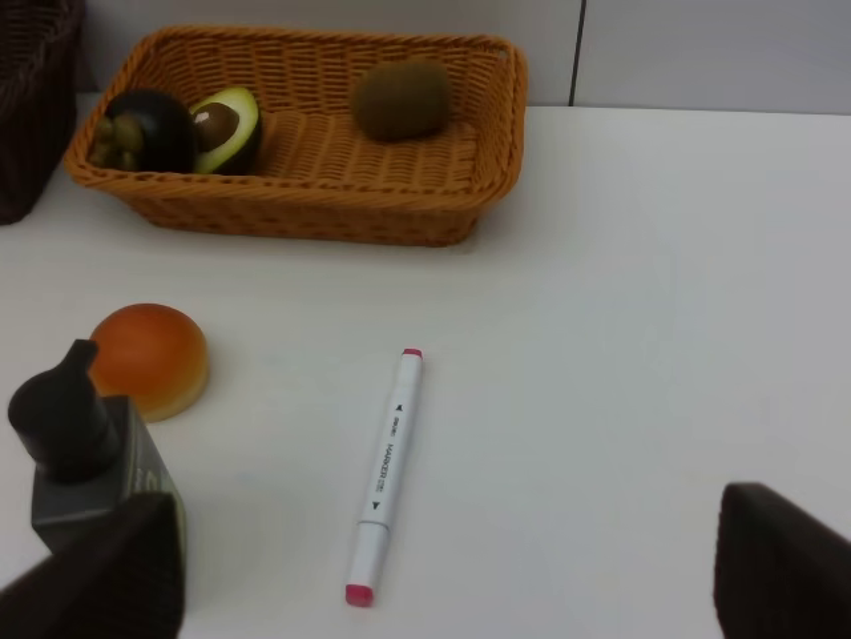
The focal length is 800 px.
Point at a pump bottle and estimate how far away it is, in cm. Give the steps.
Pixel: (80, 446)
Edge pixels: (31, 490), (149, 435)
Size in the image = √((149 - 31)² + (490 - 435)²) = 130 px
True size ≈ 5.4 cm
Distance = focal length × true size / size in the image = 800 × 5.4 / 130 = 33.2 cm
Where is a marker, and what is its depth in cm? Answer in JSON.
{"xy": [386, 465], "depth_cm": 42.6}
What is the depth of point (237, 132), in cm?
56.8
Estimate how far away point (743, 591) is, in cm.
10.3
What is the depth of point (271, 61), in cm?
63.6
